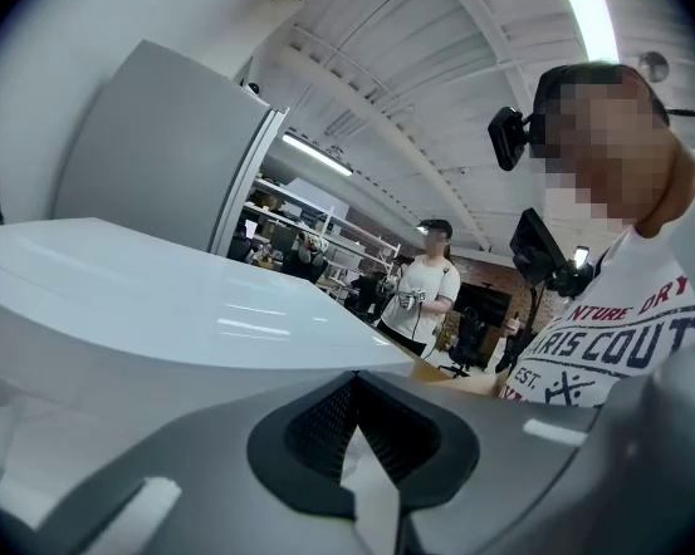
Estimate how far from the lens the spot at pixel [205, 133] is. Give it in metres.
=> about 0.40 m
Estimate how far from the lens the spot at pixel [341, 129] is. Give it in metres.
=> about 2.42 m
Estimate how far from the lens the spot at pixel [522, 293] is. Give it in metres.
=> about 3.20 m
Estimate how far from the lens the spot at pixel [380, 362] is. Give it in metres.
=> about 0.16 m
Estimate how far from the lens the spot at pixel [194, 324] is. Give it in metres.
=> about 0.10 m
